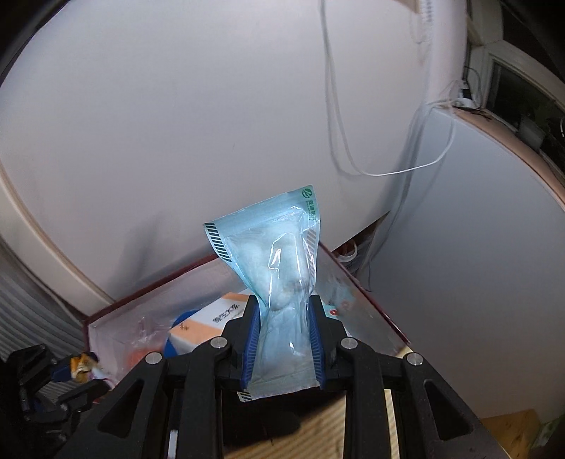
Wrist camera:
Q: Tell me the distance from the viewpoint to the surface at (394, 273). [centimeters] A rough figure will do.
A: 69 centimeters
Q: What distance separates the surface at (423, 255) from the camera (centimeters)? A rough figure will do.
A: 54 centimeters
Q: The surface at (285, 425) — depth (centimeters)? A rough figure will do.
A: 12 centimeters
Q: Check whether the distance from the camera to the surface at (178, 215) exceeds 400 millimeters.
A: nope
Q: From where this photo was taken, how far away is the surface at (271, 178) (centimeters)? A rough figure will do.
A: 27 centimeters
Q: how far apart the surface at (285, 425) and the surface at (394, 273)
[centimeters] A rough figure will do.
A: 69 centimeters
